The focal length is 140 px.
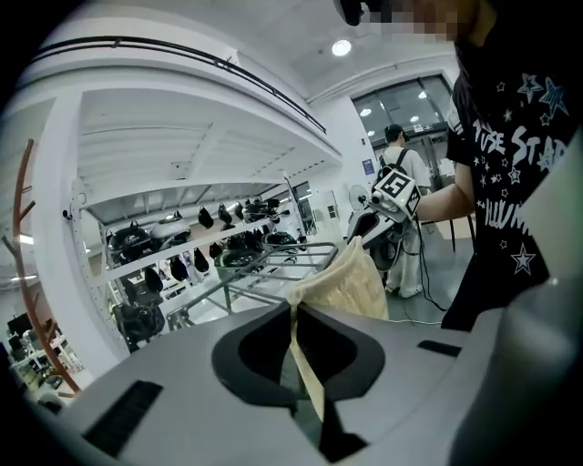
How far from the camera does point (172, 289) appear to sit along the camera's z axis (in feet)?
10.241

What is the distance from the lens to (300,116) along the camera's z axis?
6.371 ft

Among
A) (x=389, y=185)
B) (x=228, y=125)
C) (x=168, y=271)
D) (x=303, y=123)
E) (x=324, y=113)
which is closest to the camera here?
(x=389, y=185)

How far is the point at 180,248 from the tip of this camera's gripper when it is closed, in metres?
0.934

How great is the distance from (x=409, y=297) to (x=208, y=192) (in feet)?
7.852

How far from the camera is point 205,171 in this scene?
2552mm

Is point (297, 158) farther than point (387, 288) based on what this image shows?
Yes

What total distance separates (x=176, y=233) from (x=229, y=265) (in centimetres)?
49.2

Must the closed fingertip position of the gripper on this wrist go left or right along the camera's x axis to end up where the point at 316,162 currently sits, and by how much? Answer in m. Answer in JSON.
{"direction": "right", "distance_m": 0.843}

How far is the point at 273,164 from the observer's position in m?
3.500

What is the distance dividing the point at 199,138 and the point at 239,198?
3.771 feet

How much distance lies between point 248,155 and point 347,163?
3169 millimetres

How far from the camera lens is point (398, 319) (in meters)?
0.978

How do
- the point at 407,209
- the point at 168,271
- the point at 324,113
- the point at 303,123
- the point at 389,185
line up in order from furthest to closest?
the point at 324,113, the point at 168,271, the point at 303,123, the point at 389,185, the point at 407,209

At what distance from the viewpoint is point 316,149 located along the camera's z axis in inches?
106.68

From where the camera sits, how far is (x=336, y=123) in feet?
12.491

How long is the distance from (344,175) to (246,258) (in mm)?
4312

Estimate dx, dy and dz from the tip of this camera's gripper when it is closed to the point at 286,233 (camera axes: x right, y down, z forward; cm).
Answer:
(-7.2, -6.6, 161.5)

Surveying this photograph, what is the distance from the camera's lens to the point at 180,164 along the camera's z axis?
6.266 feet

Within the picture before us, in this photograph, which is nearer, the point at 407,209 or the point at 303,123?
the point at 407,209

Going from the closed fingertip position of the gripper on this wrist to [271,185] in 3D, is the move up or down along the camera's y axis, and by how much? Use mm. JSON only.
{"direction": "up", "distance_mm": 666}

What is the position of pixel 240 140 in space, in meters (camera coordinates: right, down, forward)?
(-0.899, -1.644, 2.045)

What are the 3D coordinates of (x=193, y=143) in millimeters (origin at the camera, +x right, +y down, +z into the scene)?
(-1489, -1390, 1600)

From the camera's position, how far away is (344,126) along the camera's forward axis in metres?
3.696

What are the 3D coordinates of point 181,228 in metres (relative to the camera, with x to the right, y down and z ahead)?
(-0.767, -0.039, 0.811)

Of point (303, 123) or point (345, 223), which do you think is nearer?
point (303, 123)

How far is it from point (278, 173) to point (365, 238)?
14.250 feet
